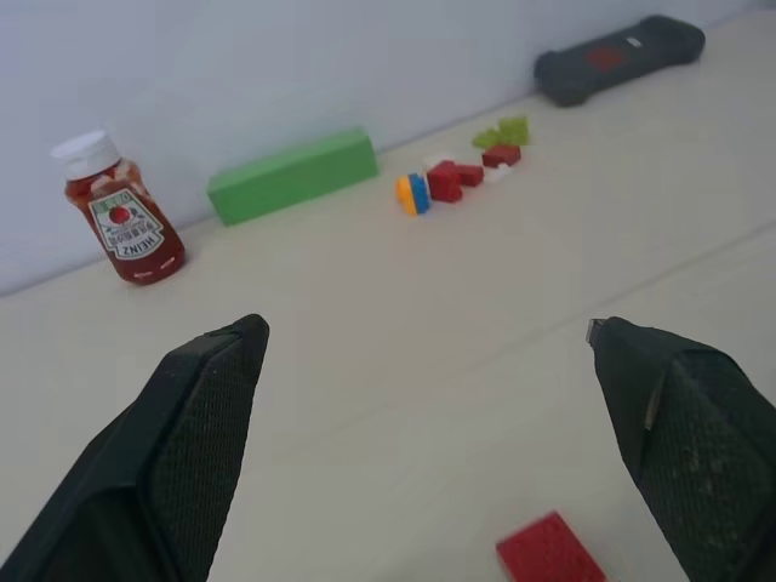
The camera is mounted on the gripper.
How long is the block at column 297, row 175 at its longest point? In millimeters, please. about 204mm
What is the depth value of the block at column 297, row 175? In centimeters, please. about 57.2cm
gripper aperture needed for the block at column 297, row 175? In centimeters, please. about 6.4cm
